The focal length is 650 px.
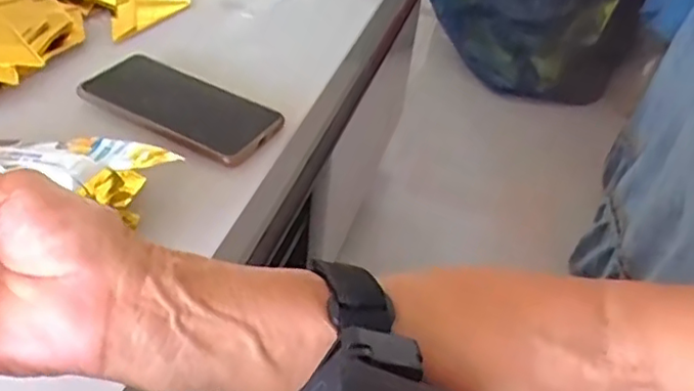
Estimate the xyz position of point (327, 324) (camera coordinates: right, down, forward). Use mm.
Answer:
(-8, 53, 265)

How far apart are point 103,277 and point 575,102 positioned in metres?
1.630

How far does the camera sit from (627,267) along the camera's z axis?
0.879 m

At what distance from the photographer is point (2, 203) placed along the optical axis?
0.829ft

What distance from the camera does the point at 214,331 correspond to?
257mm

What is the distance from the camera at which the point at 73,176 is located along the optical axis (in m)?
0.406

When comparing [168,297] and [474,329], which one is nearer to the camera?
[168,297]

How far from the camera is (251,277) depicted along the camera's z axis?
273mm

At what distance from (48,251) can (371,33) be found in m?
0.609

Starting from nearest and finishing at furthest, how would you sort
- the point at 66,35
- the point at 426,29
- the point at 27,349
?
the point at 27,349
the point at 66,35
the point at 426,29

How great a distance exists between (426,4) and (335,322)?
1522 mm

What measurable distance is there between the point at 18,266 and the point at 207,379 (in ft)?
0.277

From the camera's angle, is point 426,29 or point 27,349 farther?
point 426,29

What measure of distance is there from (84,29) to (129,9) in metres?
0.065

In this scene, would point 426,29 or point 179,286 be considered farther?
point 426,29

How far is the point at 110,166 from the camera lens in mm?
433

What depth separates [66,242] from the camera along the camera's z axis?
0.246 metres

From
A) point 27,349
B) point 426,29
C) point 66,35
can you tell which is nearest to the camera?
point 27,349

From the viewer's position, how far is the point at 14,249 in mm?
249

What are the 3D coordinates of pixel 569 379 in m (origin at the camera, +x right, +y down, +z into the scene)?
(0.098, 0.081, 0.285)

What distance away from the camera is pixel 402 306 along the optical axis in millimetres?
272

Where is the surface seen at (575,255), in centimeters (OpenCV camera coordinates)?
(37.2, 9.7, 105.5)

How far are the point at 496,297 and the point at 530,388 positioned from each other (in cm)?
4.1
